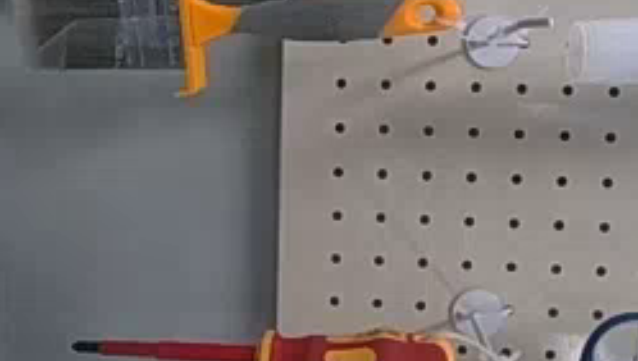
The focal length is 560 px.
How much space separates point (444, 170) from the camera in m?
0.357

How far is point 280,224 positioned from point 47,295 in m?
0.200

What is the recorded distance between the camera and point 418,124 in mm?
357

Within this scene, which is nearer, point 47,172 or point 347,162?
point 347,162

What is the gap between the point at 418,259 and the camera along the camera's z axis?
0.365 m

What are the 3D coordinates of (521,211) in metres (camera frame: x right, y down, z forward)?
(0.131, 0.020, 0.352)

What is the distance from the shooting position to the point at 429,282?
1.197 ft

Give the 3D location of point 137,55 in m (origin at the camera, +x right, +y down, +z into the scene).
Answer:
(-0.096, -0.067, 0.302)

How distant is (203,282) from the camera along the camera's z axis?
1.373ft

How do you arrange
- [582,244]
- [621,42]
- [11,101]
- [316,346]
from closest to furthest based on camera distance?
1. [621,42]
2. [316,346]
3. [582,244]
4. [11,101]

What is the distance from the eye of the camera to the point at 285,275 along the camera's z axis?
0.378 m

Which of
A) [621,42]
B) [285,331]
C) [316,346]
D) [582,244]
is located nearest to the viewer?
[621,42]

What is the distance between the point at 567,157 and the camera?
1.132ft

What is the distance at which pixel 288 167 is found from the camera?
372 millimetres

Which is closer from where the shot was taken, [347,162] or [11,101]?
[347,162]

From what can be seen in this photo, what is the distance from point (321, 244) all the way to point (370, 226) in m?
0.035

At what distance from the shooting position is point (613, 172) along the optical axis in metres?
0.342

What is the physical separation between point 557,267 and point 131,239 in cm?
30.2

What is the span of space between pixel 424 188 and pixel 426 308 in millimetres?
81

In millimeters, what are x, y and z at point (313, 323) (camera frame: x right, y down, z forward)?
(-3, 97, 379)

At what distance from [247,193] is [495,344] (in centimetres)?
20.1

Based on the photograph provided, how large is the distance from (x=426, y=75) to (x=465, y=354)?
18.7 centimetres

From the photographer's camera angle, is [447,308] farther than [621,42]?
Yes
